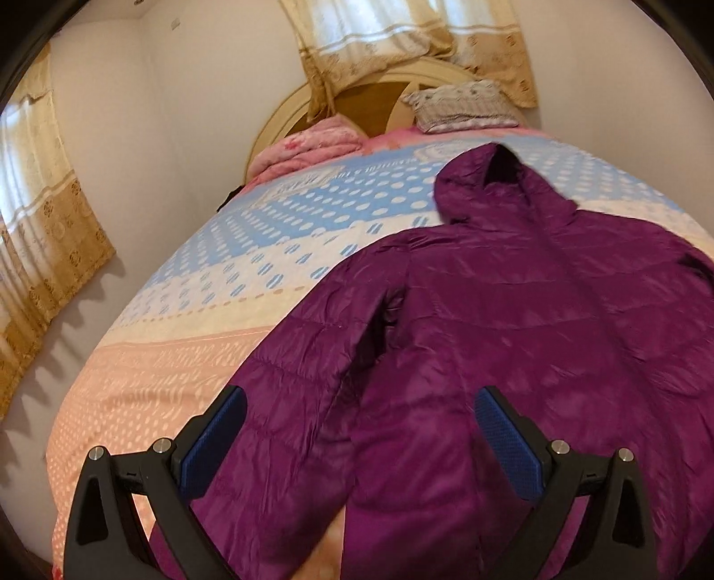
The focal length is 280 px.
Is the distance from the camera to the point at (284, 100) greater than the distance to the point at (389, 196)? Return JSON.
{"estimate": true}
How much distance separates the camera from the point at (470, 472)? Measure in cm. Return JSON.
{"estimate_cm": 11.7}
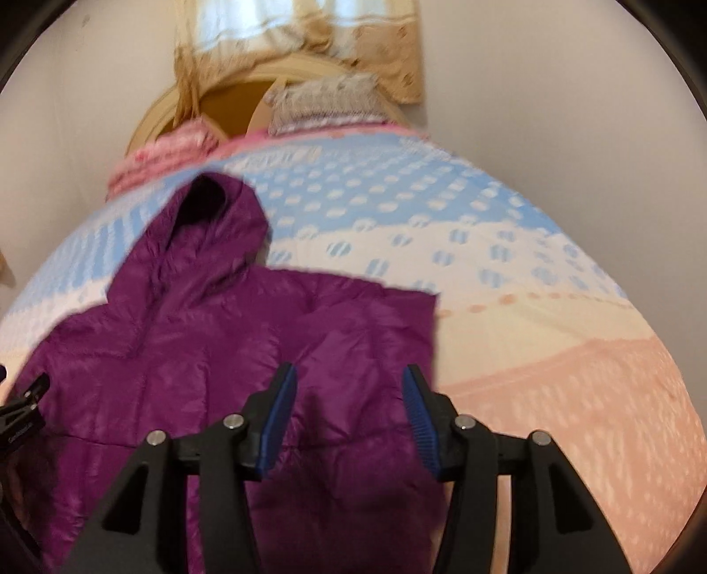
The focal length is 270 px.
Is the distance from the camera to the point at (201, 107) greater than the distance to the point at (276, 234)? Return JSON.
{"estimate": true}
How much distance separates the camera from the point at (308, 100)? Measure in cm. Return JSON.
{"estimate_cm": 105.1}
